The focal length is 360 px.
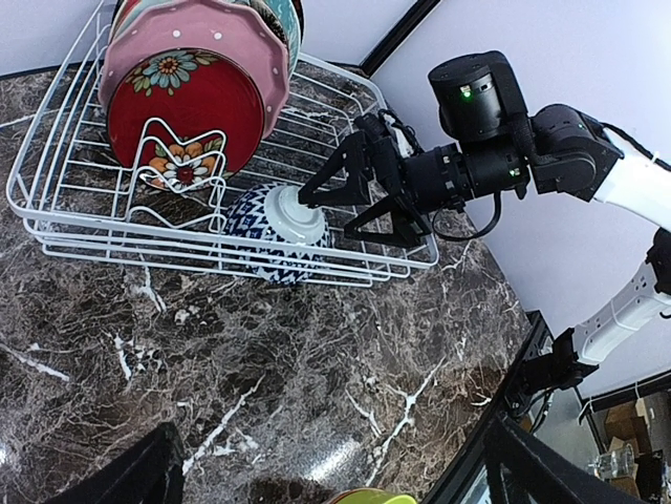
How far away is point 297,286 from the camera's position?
406 millimetres

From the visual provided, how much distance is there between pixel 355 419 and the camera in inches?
14.48

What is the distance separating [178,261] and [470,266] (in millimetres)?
512

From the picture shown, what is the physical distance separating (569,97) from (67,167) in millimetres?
825

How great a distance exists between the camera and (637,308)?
36.1 centimetres

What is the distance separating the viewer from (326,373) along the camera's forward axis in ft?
1.238

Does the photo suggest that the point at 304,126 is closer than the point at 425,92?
Yes

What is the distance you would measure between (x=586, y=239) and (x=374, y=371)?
0.551 metres

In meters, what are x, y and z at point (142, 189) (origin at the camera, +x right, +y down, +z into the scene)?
(-0.200, -0.069, 0.351)

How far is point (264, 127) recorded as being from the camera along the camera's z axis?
1.134 feet

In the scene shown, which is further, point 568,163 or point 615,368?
point 615,368

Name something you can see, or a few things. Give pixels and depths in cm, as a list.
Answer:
- red plate (187, 110): 31.0 cm
- pink plate (199, 37): 28.9 cm

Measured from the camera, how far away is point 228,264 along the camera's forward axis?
37.1 centimetres

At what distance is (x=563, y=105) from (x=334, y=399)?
0.377 meters

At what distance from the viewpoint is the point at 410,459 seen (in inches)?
14.89

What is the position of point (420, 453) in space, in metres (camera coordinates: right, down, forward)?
(0.117, 0.247, 0.389)

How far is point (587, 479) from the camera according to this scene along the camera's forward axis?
5.1 cm

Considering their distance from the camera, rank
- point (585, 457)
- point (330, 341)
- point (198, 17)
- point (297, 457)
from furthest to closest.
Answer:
1. point (585, 457)
2. point (330, 341)
3. point (297, 457)
4. point (198, 17)
